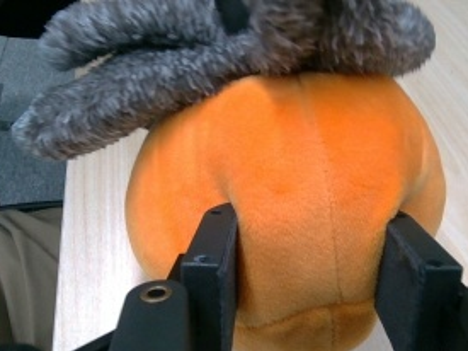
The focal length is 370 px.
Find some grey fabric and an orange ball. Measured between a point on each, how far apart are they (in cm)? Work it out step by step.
Grey fabric: pixel (205, 41), depth ≈ 11.3 cm
Orange ball: pixel (307, 154), depth ≈ 8.5 cm
Offset across the image ≈ 4.8 cm
Depth offset = 11.3 - 8.5 = 2.8 cm
Straight-line distance = √(offset across the image² + depth offset²) = √(4.8² + 2.8²) = 5.6 cm
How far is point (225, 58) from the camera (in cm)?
11.1
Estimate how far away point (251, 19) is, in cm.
8.4
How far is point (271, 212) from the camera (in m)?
0.084
